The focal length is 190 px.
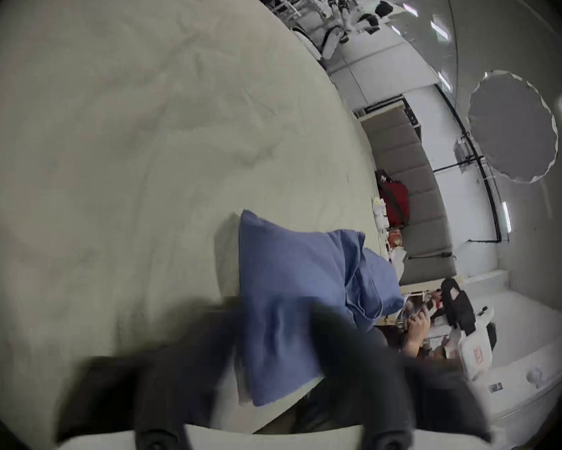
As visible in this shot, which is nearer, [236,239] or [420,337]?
[236,239]

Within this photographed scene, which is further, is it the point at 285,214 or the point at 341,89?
the point at 341,89

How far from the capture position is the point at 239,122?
6.45 inches

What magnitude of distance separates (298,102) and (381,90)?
2811 mm

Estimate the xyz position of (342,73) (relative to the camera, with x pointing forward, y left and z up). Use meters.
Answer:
(2.421, -1.040, 2.489)

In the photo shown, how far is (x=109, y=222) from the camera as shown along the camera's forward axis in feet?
0.232

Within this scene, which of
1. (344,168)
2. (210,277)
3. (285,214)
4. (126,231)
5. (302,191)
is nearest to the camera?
(126,231)

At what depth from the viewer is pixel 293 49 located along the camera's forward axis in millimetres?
427

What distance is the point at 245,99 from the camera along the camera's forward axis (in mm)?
178

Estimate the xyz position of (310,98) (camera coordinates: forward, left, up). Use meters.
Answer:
(0.372, -0.069, 0.286)

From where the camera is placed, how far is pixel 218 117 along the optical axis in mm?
143

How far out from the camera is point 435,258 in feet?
2.553

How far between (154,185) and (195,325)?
0.281ft

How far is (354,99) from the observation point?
2.332 meters

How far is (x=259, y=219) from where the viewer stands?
5.40 inches

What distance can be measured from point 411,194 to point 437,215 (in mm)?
189

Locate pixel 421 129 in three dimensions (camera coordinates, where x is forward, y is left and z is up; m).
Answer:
(3.075, -3.042, 2.008)

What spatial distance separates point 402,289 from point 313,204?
953mm

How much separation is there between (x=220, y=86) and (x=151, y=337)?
21.1cm

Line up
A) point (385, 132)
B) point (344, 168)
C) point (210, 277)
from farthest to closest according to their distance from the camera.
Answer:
1. point (385, 132)
2. point (344, 168)
3. point (210, 277)

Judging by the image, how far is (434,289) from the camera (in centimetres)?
75.7

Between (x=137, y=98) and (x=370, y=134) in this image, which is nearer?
(x=137, y=98)

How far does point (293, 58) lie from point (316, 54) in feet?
6.774
